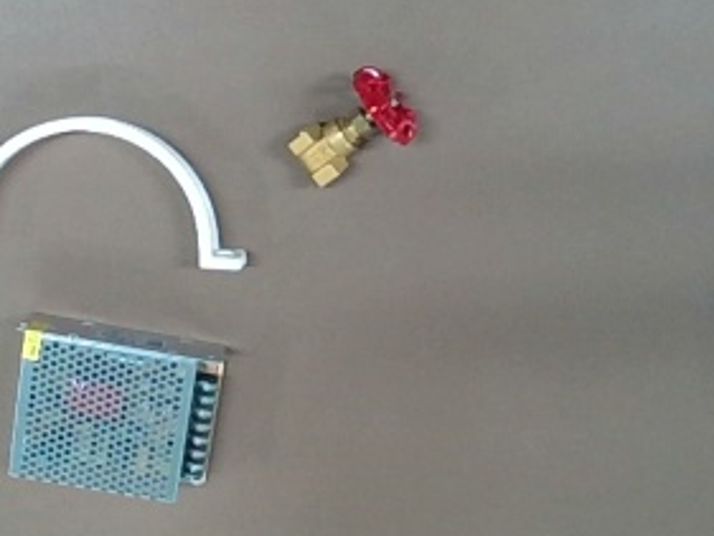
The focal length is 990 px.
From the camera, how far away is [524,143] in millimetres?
625

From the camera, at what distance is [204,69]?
601mm

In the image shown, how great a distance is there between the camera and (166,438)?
616mm

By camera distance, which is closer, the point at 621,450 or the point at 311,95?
the point at 311,95

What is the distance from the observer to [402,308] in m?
0.642

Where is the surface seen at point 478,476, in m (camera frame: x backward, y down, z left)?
(-0.670, 0.138, -0.079)

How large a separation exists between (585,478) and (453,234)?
0.188 m

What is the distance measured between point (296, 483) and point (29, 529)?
186 millimetres

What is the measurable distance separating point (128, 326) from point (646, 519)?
0.366 meters

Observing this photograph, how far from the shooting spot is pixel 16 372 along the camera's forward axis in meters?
0.634

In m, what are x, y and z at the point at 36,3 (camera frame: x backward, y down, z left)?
(-0.584, -0.163, 0.197)

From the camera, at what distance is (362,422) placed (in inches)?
25.87

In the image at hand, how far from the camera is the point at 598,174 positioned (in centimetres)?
63.2

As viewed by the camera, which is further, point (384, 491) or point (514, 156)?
point (384, 491)

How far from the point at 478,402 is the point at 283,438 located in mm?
130

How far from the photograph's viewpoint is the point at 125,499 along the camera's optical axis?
65.7cm

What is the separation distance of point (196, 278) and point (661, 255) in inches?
11.57

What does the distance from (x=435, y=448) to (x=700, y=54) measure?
29.6 cm

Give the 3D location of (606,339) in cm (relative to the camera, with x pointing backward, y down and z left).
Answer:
(-65.6, 4.5, -15.7)

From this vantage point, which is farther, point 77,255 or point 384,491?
point 384,491

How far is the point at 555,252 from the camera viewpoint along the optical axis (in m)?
0.641
